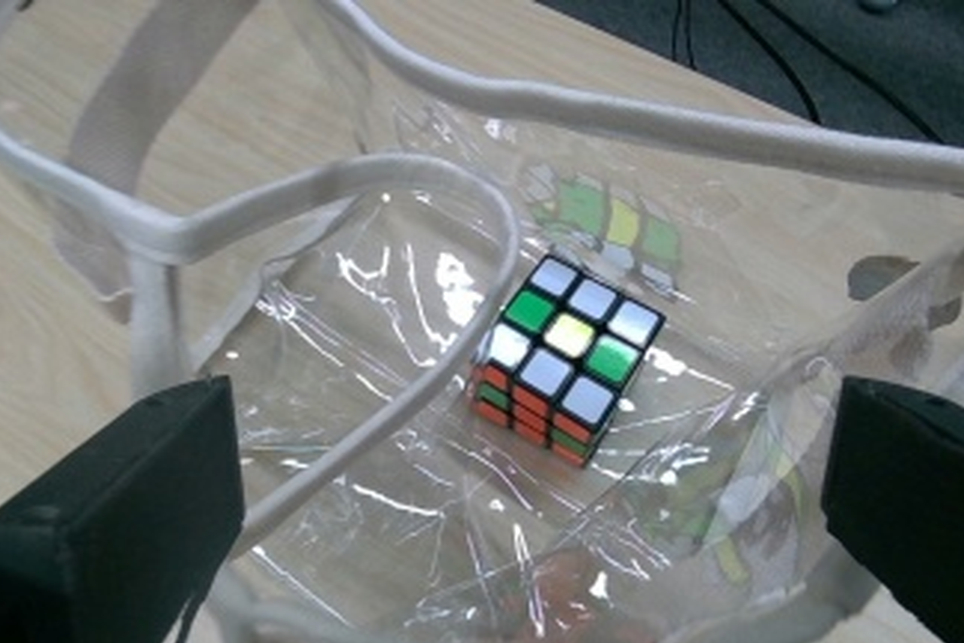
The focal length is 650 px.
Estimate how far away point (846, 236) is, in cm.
33.9
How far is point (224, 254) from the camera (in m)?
0.330
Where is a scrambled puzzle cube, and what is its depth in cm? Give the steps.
Position in the image: (569, 337)
Edges: (520, 432), (599, 282)
Span in pixels = sqrt((599 - 520)^2 + (432 - 282)^2) = 170 px
True span ≈ 7.1 cm
Depth = focal length * true span / span in pixels = 650 * 7.1 / 170 = 27.1 cm
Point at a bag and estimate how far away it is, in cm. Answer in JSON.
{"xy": [197, 180], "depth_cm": 35.9}
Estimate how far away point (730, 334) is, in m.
0.313
